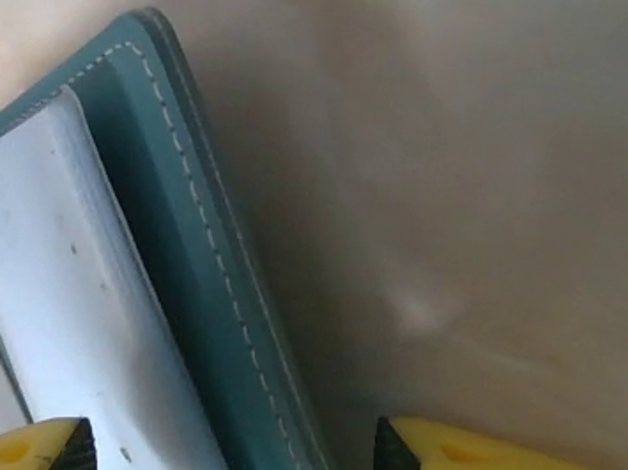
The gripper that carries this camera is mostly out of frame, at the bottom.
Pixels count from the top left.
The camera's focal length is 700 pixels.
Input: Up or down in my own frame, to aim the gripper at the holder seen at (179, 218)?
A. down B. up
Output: B.
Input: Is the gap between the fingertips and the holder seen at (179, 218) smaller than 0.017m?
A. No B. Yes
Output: A.
